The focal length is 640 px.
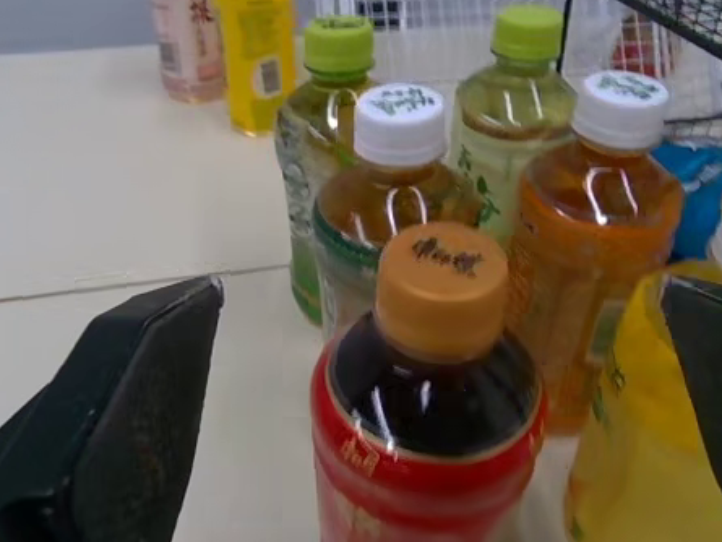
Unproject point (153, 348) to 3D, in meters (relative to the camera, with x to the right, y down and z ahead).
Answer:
(-0.024, 0.009, 0.076)

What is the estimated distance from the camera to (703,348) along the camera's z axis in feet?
0.292

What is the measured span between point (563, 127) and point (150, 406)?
0.240 metres

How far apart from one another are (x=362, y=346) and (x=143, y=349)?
9.6cm

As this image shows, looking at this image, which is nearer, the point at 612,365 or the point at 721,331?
the point at 721,331

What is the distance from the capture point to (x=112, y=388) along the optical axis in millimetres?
67

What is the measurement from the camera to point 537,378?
172mm

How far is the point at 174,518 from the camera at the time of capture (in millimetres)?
83

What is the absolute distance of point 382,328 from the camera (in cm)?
15.9

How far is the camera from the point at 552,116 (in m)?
0.271

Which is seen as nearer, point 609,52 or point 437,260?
point 437,260

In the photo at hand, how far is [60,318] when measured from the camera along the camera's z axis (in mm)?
363

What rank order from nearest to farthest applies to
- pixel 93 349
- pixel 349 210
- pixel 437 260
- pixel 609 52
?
pixel 93 349 → pixel 437 260 → pixel 349 210 → pixel 609 52

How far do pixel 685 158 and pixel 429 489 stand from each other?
0.792 ft

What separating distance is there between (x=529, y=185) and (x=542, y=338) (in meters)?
0.063

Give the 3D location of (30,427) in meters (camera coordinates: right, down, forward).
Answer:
(-0.032, 0.015, 0.064)

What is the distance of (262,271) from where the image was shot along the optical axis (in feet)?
1.272

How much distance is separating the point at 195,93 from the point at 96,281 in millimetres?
239

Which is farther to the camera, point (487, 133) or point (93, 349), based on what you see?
point (487, 133)

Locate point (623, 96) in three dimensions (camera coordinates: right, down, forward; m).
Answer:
(0.085, -0.056, 0.199)

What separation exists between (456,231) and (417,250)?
0.041 ft

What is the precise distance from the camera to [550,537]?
25.9 cm

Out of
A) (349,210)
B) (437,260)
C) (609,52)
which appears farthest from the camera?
(609,52)
